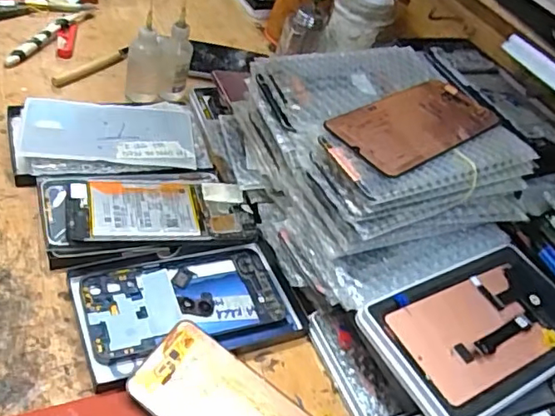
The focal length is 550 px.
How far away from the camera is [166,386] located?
377 mm

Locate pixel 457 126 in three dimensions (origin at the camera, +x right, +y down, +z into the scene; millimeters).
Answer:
(143, -66, 460)

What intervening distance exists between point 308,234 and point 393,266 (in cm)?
7.1

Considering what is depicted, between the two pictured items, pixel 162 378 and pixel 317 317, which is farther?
pixel 317 317

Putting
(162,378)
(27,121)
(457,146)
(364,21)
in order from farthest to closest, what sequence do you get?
(364,21)
(27,121)
(457,146)
(162,378)

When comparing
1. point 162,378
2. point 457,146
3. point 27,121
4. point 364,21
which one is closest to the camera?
point 162,378

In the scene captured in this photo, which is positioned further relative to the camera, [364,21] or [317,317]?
[364,21]

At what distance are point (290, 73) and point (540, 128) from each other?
234 millimetres

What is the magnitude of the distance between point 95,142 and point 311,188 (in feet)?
0.695

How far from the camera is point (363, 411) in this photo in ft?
1.370

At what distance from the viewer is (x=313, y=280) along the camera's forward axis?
44.3 cm

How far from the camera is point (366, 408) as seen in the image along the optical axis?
0.418m

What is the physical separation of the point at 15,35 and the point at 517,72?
1.823 ft

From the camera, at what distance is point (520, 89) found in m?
0.576

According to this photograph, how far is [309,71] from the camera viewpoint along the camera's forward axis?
478mm

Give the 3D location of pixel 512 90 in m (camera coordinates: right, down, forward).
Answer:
(0.229, -0.117, 0.567)

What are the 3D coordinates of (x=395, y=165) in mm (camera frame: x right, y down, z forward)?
(83, -31, 407)

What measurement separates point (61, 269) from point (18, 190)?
0.316 ft

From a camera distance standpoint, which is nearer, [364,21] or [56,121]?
[56,121]

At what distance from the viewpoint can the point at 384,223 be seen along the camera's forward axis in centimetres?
41.1

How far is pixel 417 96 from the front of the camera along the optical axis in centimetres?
48.1

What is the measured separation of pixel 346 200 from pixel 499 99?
0.237 metres

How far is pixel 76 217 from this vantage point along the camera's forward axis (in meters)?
0.444
